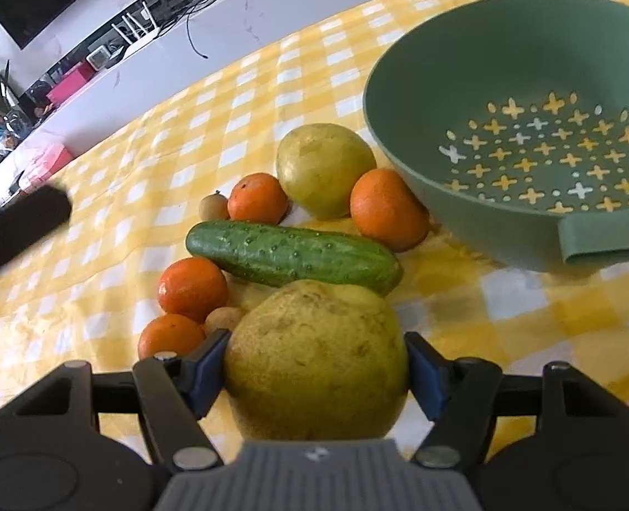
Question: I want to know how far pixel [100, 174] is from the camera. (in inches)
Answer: I'd estimate 20.4 in.

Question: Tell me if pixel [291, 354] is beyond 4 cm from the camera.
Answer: yes

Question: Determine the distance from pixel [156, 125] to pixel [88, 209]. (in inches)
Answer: Approximately 5.9 in.

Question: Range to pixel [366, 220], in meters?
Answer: 0.214 m from the camera.

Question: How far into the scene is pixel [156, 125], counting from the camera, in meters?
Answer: About 0.524 m from the camera.

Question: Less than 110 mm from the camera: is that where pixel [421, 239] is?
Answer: no

